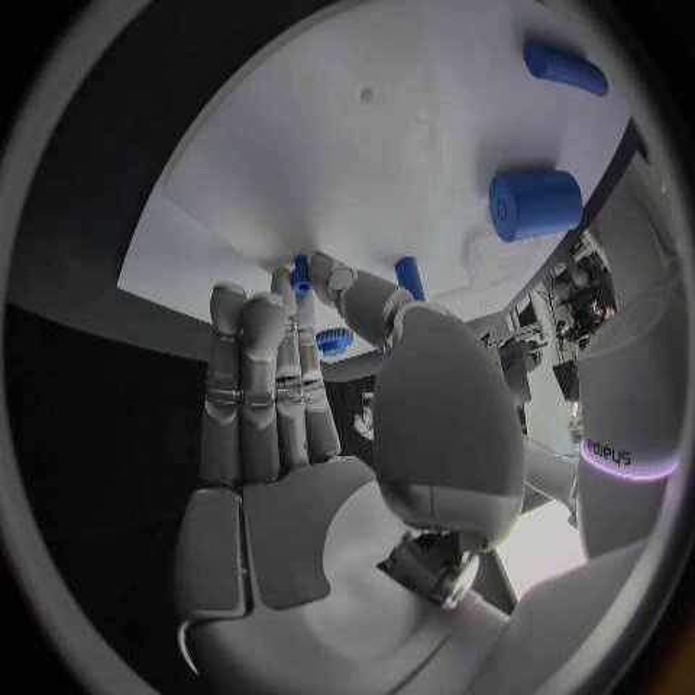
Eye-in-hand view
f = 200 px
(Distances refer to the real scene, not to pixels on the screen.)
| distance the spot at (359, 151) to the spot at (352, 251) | 0.055 m |
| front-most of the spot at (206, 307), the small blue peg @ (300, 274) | the small blue peg @ (300, 274) |
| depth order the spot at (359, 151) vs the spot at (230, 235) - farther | the spot at (230, 235) |
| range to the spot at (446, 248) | 0.131 m |
